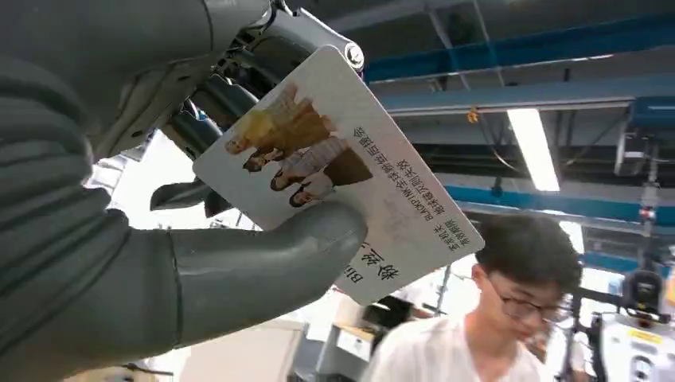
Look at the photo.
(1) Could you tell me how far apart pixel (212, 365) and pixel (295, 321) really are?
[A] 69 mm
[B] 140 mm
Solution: B
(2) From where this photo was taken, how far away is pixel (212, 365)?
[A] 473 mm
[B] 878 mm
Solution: A
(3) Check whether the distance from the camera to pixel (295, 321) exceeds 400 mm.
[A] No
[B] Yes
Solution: B
